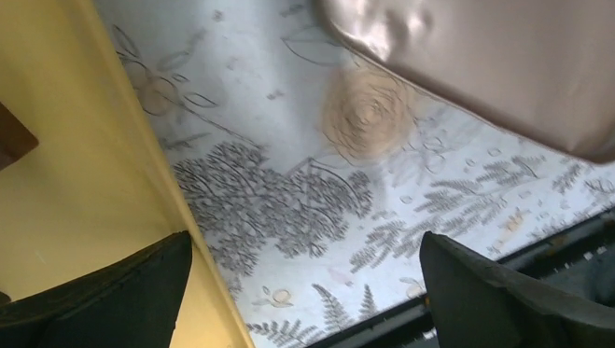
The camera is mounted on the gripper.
Input: the depth at the spot at pixel column 185, row 275? Round it.
Output: 14 centimetres
Input: the depth at the spot at pixel column 249, row 78? Round it.
Output: 14 centimetres
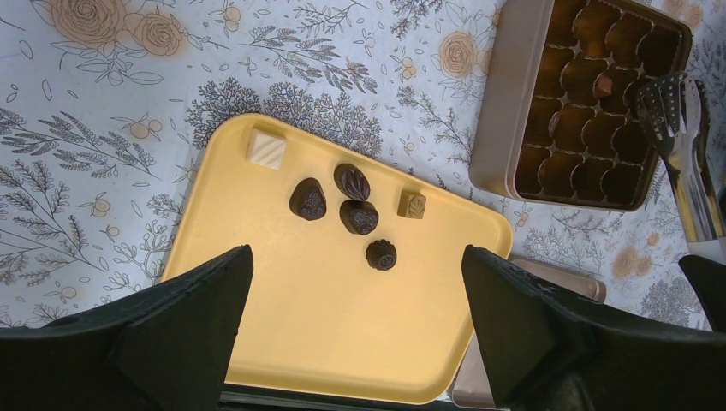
Input: the depth at the spot at pixel column 151, row 137? Round it.
Output: 26 centimetres
Input: the depth at the spot at pixel column 568, row 201? Round it.
Output: 34 centimetres
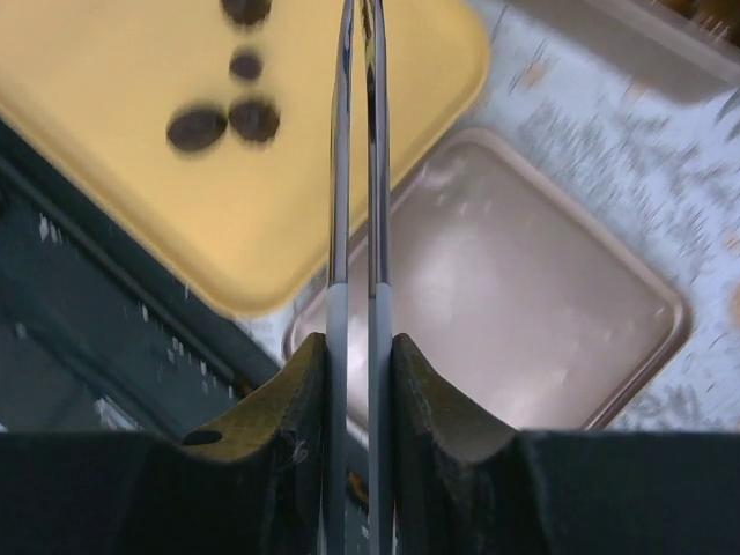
Input: the depth at the spot at pixel column 104, row 319? Round it.
Output: 31 centimetres
Input: the depth at the spot at pixel column 237, row 42? Round it.
Output: 29 centimetres
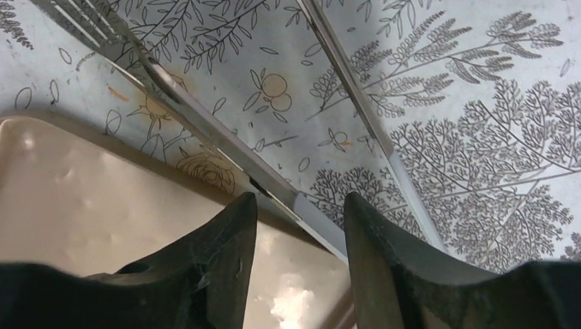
Input: the depth at the spot at pixel column 146, row 229? Round it.
Output: 17 centimetres
Input: the depth at the spot at pixel column 102, row 135? Round it.
Output: 16 centimetres
